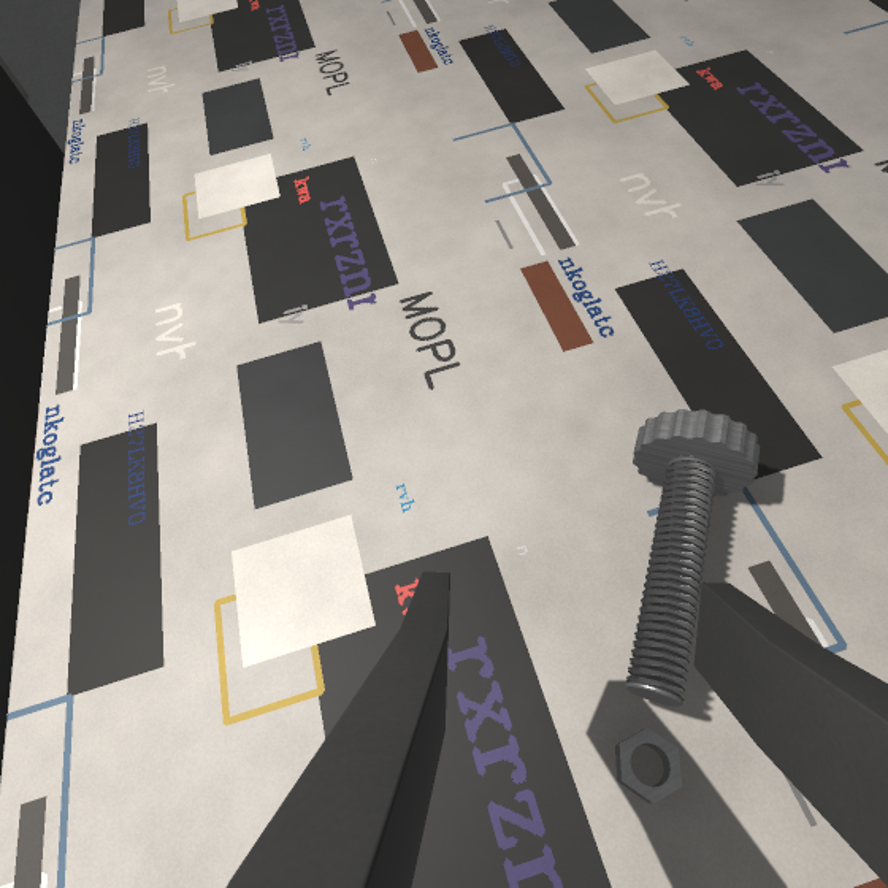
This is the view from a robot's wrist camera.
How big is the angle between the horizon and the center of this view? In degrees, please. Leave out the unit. 59
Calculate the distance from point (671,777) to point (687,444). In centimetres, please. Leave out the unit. 9.6
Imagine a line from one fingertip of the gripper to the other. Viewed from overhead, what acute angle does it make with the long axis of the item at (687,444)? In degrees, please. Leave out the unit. 73
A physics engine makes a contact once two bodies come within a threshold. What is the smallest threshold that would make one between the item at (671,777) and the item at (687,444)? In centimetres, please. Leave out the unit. 0.8
